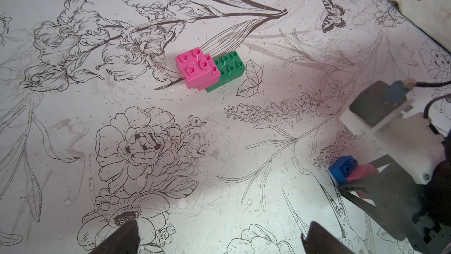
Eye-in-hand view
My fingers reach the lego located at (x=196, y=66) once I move 3.0 cm to the left, 6.5 cm up and 14.2 cm forward.
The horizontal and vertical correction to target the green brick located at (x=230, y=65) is 1.0 cm to the right and 6.1 cm up.
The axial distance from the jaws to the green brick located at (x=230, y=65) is 19.4 cm.
